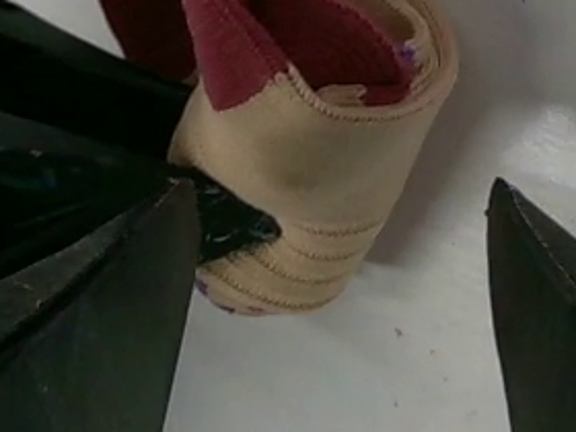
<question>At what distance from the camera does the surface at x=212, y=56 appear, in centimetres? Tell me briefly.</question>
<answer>The surface at x=212, y=56 is at a depth of 14.7 cm.</answer>
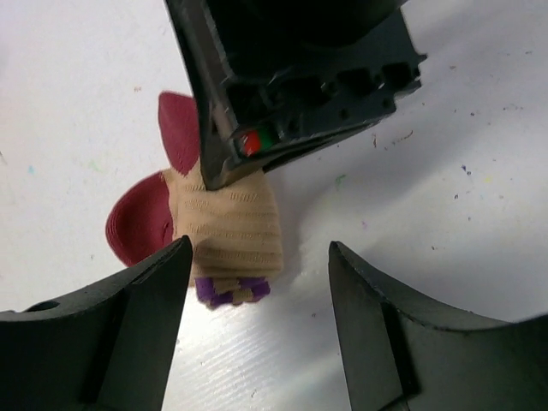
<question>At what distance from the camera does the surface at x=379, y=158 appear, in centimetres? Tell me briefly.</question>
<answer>The surface at x=379, y=158 is at a depth of 19.6 cm.</answer>
